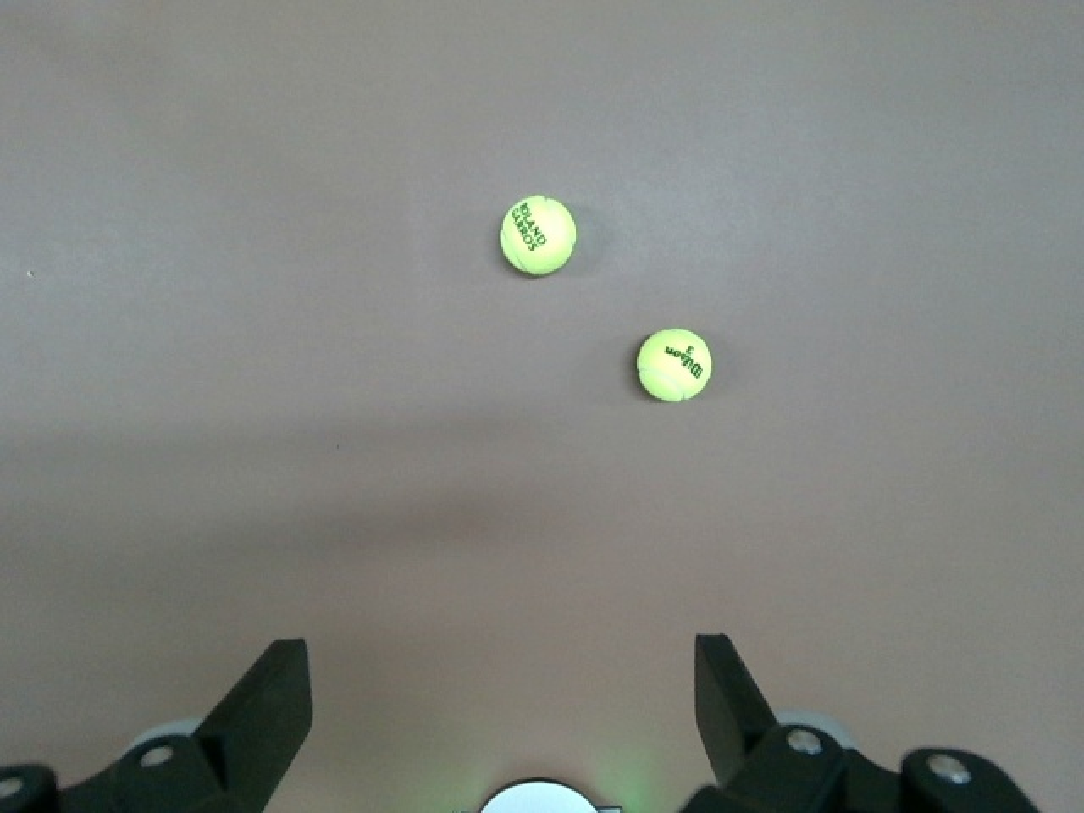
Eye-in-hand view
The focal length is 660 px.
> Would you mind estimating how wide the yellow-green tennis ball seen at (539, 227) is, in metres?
0.066 metres
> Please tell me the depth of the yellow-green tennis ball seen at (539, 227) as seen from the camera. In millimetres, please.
568 millimetres
